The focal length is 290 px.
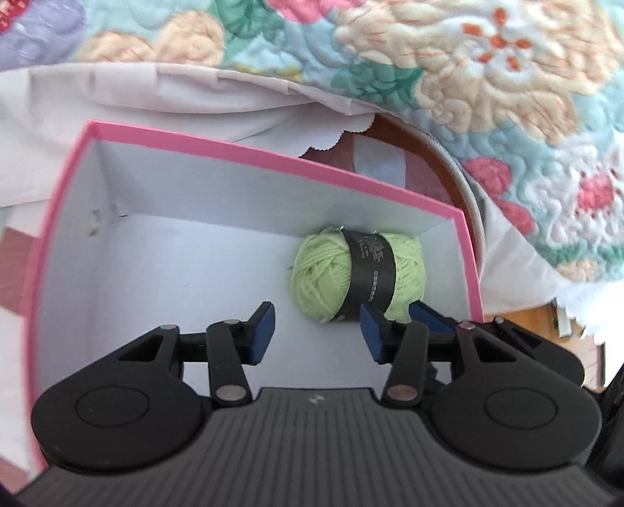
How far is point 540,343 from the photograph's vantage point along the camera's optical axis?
0.462 feet

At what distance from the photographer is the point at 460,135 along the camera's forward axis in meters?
0.184

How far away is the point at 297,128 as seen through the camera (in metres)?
0.250

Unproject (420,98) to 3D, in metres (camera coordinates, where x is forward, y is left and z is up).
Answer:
(0.168, -0.071, 0.094)

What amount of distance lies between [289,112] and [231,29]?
0.100 metres

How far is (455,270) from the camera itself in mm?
226

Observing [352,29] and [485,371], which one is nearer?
[485,371]

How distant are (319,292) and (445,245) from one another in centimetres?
11.9

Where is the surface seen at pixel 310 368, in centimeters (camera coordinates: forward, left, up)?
(23.0, 0.3, -10.8)

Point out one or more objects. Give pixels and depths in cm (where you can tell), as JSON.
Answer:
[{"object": "box", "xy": [273, 162], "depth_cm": 16.4}, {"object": "white cloth", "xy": [136, 101], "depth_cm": 16.3}, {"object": "flowered quilt", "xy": [488, 78], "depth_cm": 12.8}, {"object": "black paper band", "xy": [370, 269]}]

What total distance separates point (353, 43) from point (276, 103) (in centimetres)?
9.0

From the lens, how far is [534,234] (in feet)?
0.724

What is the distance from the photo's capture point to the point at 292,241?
10.11 inches

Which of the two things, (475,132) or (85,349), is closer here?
(85,349)

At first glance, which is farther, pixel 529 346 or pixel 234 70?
pixel 234 70

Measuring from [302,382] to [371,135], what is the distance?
0.235 m

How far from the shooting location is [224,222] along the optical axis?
229mm

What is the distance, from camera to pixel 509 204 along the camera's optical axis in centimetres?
21.4
